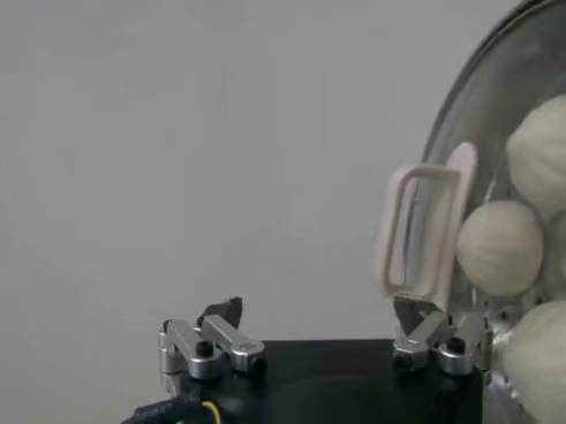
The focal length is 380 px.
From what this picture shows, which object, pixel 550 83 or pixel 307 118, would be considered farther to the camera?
pixel 307 118

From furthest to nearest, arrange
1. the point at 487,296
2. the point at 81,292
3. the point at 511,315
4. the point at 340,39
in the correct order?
the point at 81,292 > the point at 340,39 > the point at 487,296 > the point at 511,315

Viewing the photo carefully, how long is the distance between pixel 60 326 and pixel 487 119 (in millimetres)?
618

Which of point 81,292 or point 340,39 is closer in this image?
point 340,39

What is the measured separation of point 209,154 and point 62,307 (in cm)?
31.5

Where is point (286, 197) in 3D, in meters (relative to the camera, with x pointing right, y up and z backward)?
(0.005, 0.020, -0.550)

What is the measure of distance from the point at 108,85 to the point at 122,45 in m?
0.059

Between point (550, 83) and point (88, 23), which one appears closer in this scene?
point (550, 83)

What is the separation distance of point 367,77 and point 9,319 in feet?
2.071

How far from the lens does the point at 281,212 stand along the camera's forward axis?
55.1 centimetres

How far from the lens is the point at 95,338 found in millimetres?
570

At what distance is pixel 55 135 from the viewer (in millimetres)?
554

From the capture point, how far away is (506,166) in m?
0.322

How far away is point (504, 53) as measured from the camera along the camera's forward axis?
27.6cm

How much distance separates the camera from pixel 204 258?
0.559 m

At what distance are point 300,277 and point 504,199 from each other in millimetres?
310

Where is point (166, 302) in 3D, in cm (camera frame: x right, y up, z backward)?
(-17.1, -13.3, -56.4)

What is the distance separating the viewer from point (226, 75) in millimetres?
537

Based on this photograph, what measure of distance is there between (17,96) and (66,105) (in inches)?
2.76

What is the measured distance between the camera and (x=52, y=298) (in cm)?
56.9

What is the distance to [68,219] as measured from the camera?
56.1 centimetres

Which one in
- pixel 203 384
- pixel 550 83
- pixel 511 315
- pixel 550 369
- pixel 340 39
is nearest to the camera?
pixel 203 384

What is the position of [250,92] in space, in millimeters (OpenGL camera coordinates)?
(-45, 167, -538)
